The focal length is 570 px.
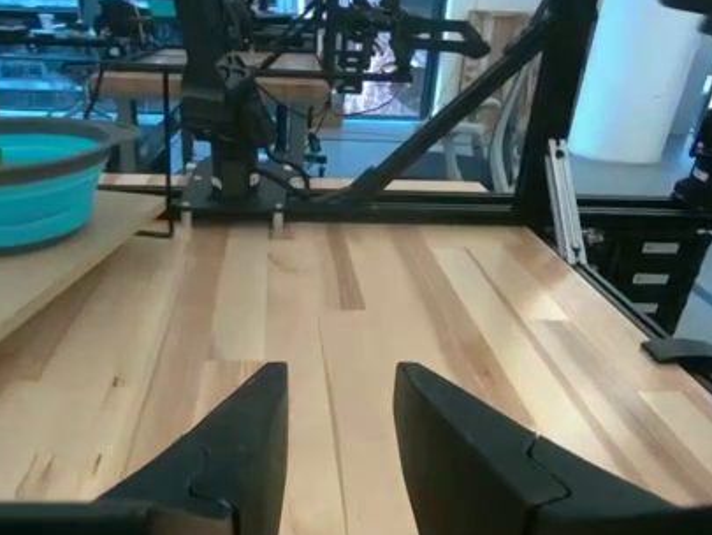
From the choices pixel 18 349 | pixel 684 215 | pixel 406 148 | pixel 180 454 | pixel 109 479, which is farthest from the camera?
pixel 684 215

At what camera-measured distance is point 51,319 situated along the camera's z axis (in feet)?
1.449

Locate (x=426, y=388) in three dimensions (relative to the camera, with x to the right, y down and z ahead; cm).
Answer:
(1.1, 1.9, 9.2)

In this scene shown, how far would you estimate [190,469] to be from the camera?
6.2 centimetres

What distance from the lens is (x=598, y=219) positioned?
2.380 ft

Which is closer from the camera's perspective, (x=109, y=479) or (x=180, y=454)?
(x=180, y=454)

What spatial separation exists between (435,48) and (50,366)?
1.722 m

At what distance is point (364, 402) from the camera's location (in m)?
0.384

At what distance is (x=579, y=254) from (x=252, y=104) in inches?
15.29

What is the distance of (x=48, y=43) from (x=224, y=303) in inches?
145.35

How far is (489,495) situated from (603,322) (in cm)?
48.9

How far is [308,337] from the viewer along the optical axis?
0.453 meters

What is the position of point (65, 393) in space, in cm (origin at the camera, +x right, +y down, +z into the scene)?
(-19.5, 8.4, 36.2)

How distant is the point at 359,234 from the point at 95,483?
425mm

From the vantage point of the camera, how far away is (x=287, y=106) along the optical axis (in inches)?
75.80

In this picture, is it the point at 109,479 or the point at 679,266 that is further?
the point at 679,266

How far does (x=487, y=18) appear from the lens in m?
4.379

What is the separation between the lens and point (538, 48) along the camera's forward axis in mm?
645

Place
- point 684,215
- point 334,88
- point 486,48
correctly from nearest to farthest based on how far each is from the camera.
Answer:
point 684,215
point 486,48
point 334,88

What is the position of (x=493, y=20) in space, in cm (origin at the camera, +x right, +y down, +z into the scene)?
(100.1, -182.6, 438.3)

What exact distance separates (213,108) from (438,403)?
57.2 cm

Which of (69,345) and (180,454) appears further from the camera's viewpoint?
(69,345)

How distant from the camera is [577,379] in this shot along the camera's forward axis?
0.431m
